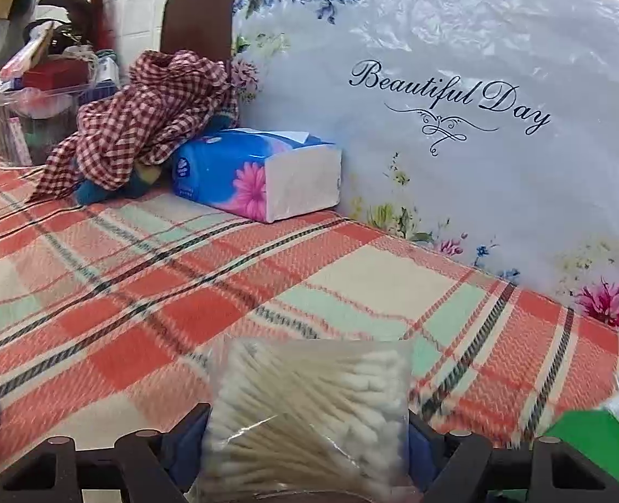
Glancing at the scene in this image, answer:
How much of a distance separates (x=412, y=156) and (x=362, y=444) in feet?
0.91

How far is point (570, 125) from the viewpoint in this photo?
248 millimetres

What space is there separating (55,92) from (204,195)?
349 millimetres

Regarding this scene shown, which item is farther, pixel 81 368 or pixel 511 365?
pixel 511 365

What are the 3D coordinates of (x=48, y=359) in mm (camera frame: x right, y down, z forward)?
(-132, 49, 169)

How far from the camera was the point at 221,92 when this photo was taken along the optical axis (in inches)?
15.31

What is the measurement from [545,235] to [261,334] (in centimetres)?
23.3

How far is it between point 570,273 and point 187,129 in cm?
35.1

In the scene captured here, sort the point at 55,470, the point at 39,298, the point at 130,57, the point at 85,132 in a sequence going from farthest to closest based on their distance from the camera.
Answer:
the point at 130,57
the point at 85,132
the point at 39,298
the point at 55,470

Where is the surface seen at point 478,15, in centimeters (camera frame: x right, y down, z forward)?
(13.1, -19.4, 26.5)

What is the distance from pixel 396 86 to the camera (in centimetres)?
32.5

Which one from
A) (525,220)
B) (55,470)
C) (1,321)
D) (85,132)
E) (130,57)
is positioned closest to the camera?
(55,470)

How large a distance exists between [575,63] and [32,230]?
459mm

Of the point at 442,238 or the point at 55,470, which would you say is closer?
the point at 55,470

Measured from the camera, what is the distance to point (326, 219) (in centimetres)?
35.6

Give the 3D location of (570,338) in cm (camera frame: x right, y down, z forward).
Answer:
(17.1, 5.0, 22.2)

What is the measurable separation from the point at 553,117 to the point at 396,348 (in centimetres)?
23.8

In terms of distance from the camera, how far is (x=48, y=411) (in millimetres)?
141

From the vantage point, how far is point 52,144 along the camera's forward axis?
51.3 centimetres

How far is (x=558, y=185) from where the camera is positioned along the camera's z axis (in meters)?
0.27

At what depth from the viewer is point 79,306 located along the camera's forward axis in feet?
0.69

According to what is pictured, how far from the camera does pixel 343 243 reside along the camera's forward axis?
0.31 metres

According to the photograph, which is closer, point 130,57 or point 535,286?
point 535,286
